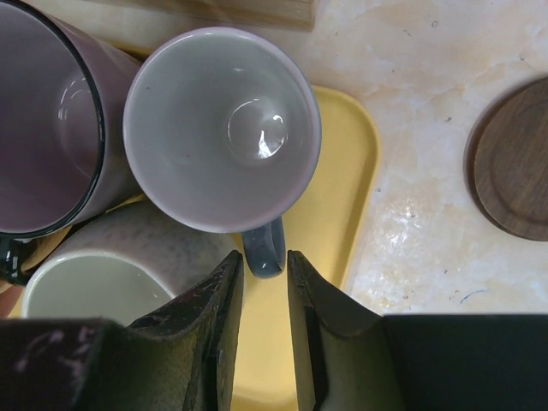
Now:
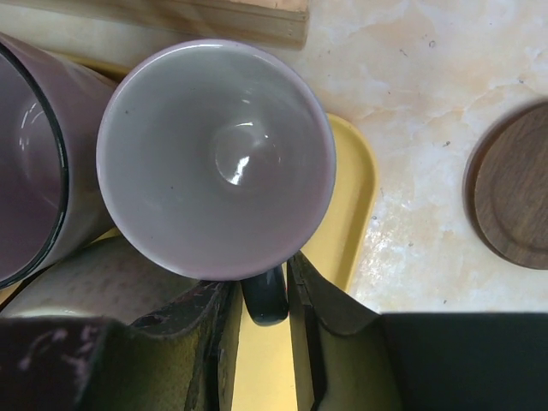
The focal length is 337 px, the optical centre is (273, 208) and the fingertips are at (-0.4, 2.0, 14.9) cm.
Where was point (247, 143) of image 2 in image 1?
[256, 117]
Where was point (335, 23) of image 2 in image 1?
[342, 6]
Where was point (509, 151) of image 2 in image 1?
[508, 126]
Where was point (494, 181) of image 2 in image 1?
[493, 154]
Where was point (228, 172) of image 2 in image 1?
[238, 144]
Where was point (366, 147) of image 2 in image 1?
[370, 123]
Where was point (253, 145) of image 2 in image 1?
[262, 119]
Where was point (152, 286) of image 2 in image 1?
[176, 239]
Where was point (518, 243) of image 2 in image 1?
[517, 215]
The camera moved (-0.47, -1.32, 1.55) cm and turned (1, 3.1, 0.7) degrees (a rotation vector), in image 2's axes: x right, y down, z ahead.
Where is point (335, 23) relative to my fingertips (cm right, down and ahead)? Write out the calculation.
In image 1: (342, 6)
Lens distortion: small, but there's too little parallax to triangulate reliably
Depth ≈ 16.8 cm
Right of the camera = (x - centre x) * depth / focal length = (335 - 273) * 16.8 / 337 = 3.1 cm
Down from the camera = (y - centre y) * depth / focal length = (23 - 208) * 16.8 / 337 = -9.2 cm
From the fingertips = (right, down, depth) - fingertips = (3.1, -9.2, 16.8) - (-0.4, 2.0, 14.9) = (3.5, -11.2, 1.9) cm
If I closed now, would that point be between the fingertips? no
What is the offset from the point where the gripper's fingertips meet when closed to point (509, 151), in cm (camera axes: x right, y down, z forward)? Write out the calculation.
In image 1: (508, 126)
Lens distortion: small
Without the rotation = (508, 126) rotated by (-1, -3.1, -0.7) degrees = (480, 132)
Shift in x = 480 - 509 = -29 px
Pixels from centre = 480 - 273 = 207 px
Depth = (focal length * move right - pixels from centre * move ahead) / shift = (337 * (-0.47) - 207 * 1.55) / (-29) = (-158.39 - 320.85) / (-29) = -479.24 / (-29) = 16.5 cm
Right of the camera = (x - centre x) * depth / focal length = (509 - 273) * 16.5 / 337 = 11.6 cm
Down from the camera = (y - centre y) * depth / focal length = (151 - 208) * 16.5 / 337 = -2.8 cm
From the fingertips = (right, down, depth) - fingertips = (11.6, -2.8, 16.5) - (-0.4, 2.0, 14.9) = (12.0, -4.8, 1.6) cm
If I closed now, would that point be between the fingertips? no
